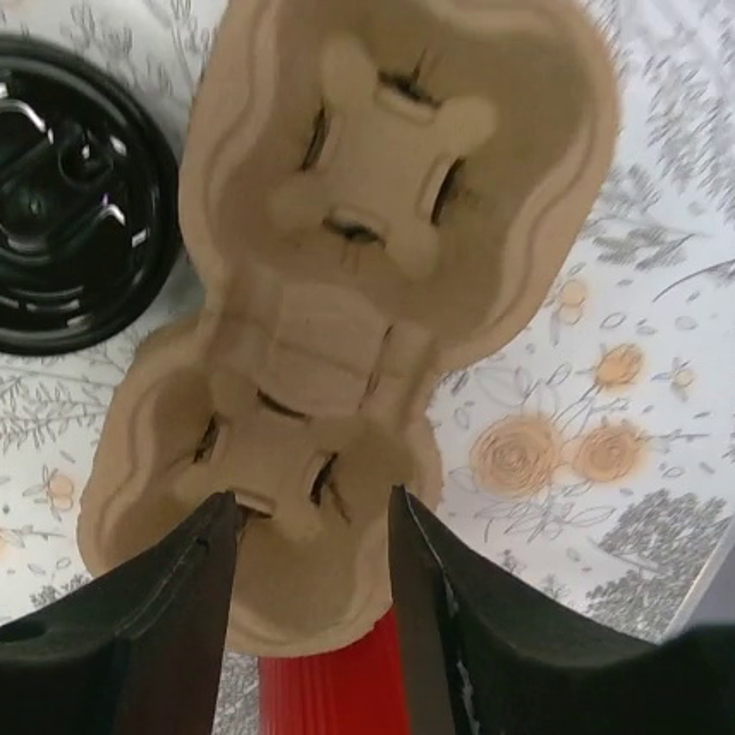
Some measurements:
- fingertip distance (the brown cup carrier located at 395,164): 12 centimetres
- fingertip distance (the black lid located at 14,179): 14 centimetres
